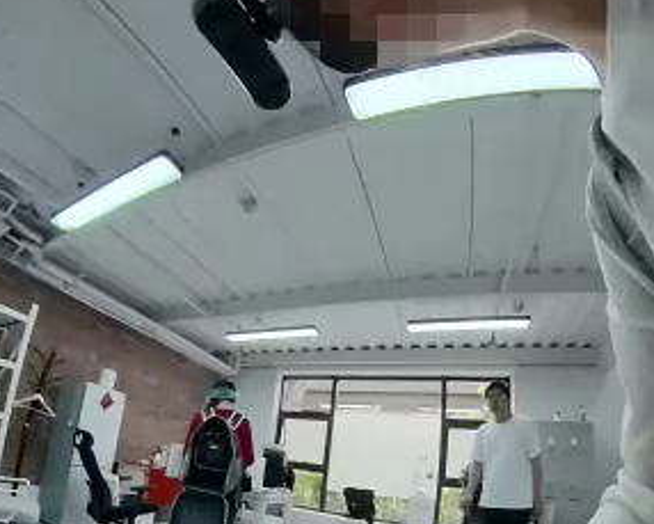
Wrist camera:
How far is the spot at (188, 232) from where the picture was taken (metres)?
That's 3.049 m.

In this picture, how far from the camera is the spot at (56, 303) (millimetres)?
It's 3026 mm away.

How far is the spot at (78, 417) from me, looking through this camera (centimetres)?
Its depth is about 241.2 cm.

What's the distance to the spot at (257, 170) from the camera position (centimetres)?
I'd estimate 248.3 cm.

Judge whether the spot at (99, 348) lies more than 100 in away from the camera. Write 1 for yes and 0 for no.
1

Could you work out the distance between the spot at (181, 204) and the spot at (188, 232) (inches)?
Around 14.4 in.

